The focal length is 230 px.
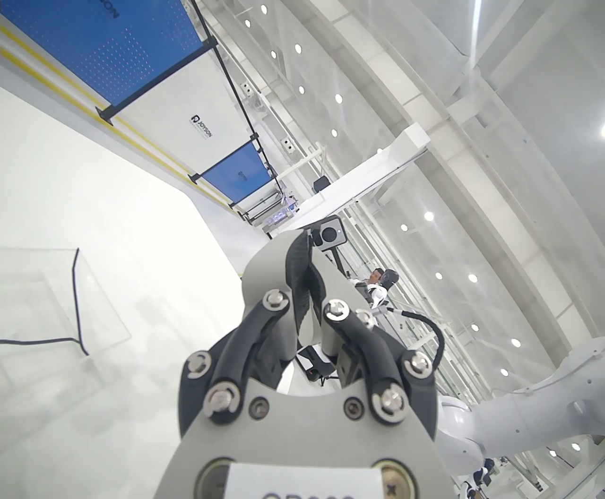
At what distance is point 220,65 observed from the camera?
202.7 cm

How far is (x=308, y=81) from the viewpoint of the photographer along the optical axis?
5.123 metres

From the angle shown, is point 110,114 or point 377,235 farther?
point 377,235

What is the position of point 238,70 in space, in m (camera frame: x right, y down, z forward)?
(-1.677, -4.341, 5.265)

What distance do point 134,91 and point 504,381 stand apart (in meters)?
8.029

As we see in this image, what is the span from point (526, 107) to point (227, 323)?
12.543 feet

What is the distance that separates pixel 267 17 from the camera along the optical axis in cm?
483.9

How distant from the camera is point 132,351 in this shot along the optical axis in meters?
0.226

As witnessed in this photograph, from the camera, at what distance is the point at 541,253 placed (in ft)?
11.049

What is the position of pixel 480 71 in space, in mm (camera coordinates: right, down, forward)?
(2192, -2275, 2641)

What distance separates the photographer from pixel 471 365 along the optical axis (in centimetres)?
516.6

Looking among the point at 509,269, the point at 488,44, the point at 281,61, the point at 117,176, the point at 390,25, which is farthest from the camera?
the point at 281,61

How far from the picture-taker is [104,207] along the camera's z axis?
317 mm

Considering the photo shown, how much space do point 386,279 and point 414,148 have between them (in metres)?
2.307

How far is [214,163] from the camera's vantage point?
3139 mm

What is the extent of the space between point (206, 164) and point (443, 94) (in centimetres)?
369.4

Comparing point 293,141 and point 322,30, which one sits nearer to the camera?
point 322,30
